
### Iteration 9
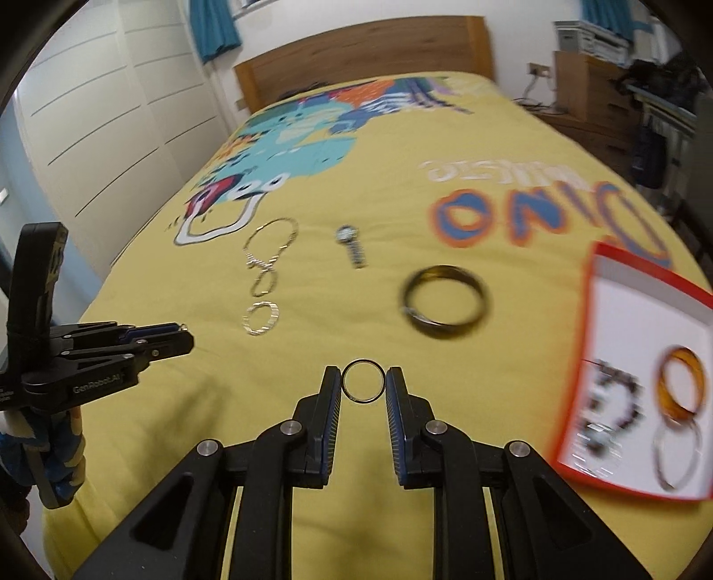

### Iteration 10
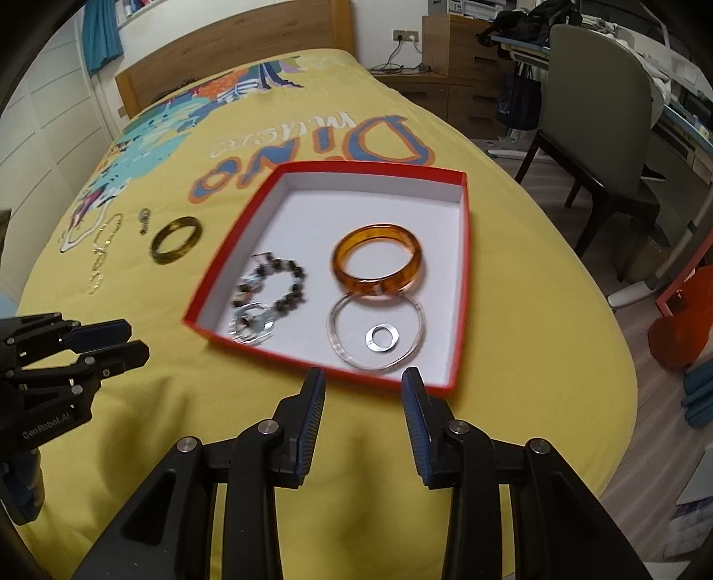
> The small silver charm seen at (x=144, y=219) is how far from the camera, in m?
I'd estimate 0.322 metres.
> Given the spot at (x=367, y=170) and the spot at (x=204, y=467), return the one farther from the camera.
The spot at (x=367, y=170) lies farther out.
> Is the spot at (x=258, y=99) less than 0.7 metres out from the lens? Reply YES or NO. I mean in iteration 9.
NO
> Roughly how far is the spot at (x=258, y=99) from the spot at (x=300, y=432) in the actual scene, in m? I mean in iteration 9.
~2.007 metres
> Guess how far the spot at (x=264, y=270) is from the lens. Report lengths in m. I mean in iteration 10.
That's 0.240 metres.
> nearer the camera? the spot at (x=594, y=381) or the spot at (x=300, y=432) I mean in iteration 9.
Pretty sure it's the spot at (x=300, y=432).
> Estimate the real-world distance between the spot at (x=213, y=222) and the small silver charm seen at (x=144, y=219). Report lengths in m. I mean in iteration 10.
roughly 0.176 metres
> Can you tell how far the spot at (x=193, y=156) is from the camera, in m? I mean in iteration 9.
About 1.278 metres.
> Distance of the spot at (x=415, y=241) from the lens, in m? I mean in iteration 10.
It's roughly 0.219 metres from the lens.
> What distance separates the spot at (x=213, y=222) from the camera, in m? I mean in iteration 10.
It's about 0.289 metres away.
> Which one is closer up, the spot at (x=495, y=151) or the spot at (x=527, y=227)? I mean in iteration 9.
The spot at (x=527, y=227) is closer.
